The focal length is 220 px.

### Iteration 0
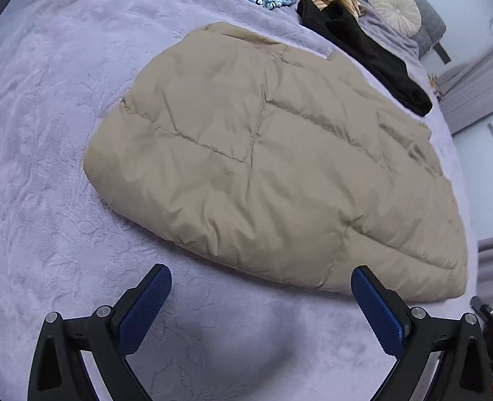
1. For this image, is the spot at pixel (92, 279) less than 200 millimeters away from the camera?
yes
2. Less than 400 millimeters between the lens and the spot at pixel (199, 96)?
yes

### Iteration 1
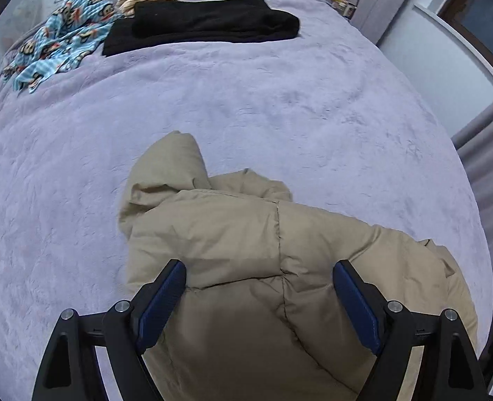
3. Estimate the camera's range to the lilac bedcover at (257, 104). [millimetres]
301
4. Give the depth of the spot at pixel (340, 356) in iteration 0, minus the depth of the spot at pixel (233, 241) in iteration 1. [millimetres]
41
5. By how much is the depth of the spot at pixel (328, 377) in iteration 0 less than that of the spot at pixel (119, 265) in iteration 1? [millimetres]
45
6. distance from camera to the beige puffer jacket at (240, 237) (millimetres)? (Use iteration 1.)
120
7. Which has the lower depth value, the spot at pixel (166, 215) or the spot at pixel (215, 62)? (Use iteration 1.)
spot at pixel (166, 215)
